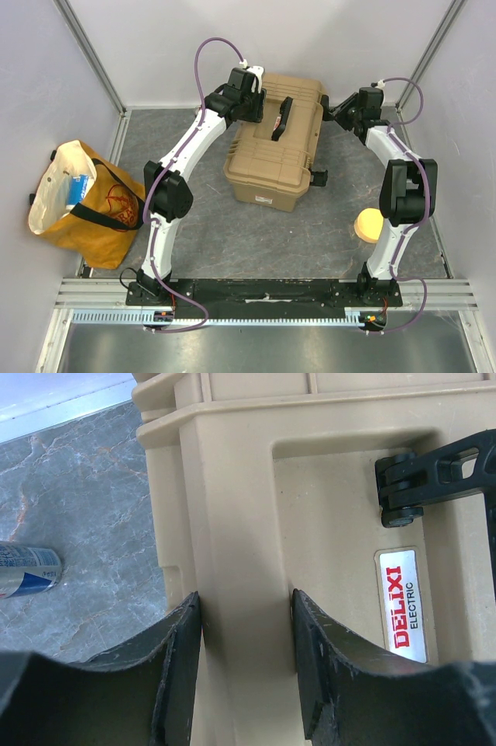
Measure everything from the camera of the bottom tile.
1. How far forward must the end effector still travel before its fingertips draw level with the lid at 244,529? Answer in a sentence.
The fingertips would draw level with the lid at 244,529 after a forward move of 0.6 inches.
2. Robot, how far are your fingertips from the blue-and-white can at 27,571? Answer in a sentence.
From the fingertips, the distance to the blue-and-white can at 27,571 comes to 9.3 inches.
